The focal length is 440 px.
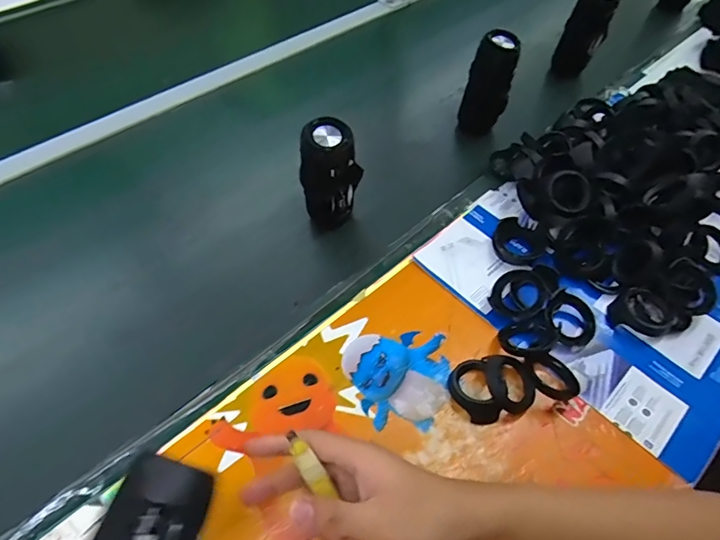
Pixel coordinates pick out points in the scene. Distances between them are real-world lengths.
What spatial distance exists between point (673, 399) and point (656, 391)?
0.017 meters

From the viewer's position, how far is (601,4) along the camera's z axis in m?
0.771

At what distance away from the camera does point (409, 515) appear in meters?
0.326

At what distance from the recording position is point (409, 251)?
590 millimetres

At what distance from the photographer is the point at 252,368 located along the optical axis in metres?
0.495

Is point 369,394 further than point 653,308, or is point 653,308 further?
point 653,308

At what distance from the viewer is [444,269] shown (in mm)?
573

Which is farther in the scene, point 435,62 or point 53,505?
point 435,62

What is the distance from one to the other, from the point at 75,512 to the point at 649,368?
0.602 metres

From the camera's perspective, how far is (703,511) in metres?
0.348

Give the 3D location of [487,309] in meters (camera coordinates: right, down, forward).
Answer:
(0.152, 0.047, 0.528)

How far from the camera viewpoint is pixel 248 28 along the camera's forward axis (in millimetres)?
1419

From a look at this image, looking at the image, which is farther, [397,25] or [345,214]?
[397,25]

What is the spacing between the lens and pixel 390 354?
19.81 inches

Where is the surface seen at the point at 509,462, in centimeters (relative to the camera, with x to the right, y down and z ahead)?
(14.8, 19.0, 43.9)

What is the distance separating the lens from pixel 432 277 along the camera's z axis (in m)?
0.564

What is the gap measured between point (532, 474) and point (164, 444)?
365mm

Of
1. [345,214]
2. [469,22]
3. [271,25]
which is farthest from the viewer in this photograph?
[271,25]

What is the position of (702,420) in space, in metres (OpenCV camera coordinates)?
(0.357, 0.157, 0.463)

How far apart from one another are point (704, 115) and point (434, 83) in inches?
26.89

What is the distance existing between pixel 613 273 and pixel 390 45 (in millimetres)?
942

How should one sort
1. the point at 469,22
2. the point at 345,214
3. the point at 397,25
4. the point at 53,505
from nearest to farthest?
the point at 53,505 < the point at 345,214 < the point at 469,22 < the point at 397,25

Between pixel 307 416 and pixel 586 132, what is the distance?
550mm
